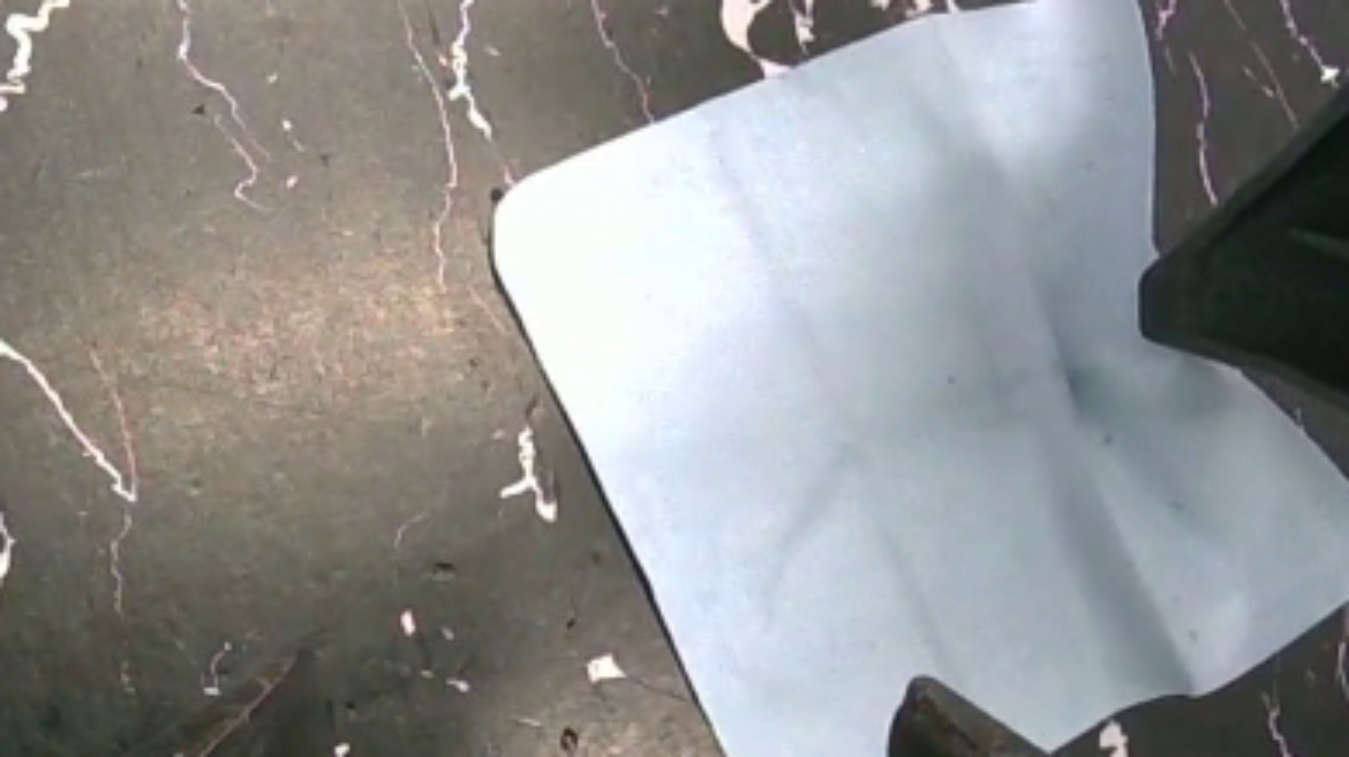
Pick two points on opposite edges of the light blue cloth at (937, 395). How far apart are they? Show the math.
Real size ≈ 13.5 cm
Edges: (786, 73), (1092, 723)
Apparent size = √((1092 − 786)² + (723 − 73)²) = 718 px
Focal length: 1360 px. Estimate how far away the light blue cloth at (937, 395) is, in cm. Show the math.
Depth = focal length × real size ÷ apparent size = 1360 × 13.5 ÷ 718 = 25.6 cm
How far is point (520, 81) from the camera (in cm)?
22.8
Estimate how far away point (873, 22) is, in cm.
25.1
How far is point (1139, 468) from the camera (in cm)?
26.6
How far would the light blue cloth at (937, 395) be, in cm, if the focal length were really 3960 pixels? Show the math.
Depth = focal length × real size ÷ apparent size = 3960 × 13.5 ÷ 718 = 74.5 cm
